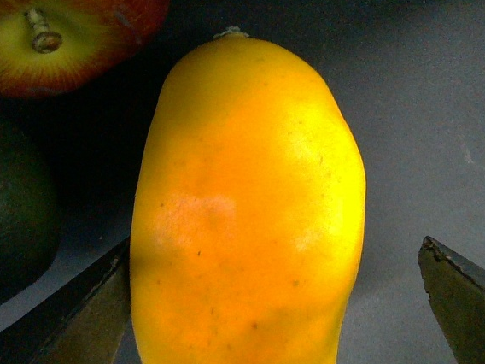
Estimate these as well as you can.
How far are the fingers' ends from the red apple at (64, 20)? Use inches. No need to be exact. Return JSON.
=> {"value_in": 3}
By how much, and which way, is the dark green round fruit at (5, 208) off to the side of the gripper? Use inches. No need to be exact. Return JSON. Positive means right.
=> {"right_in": -3}
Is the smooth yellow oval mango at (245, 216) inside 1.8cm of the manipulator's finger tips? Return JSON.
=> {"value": false}
